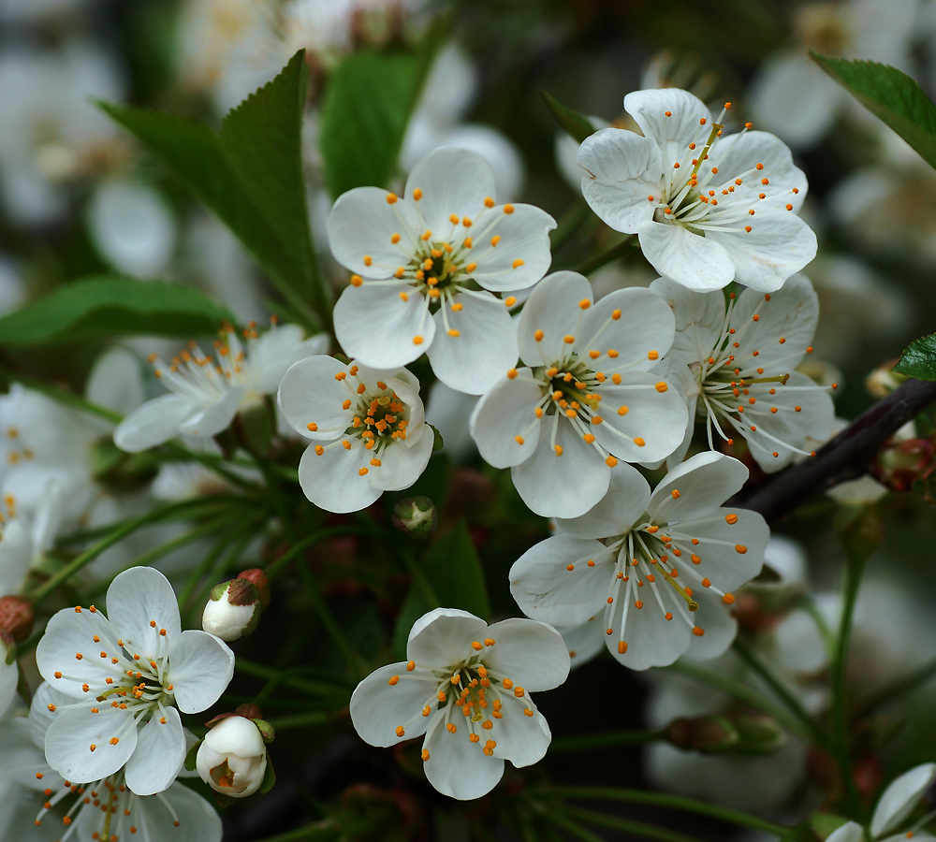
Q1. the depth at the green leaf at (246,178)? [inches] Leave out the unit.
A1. 5.9

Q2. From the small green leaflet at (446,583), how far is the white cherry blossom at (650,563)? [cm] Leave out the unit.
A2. 2.2

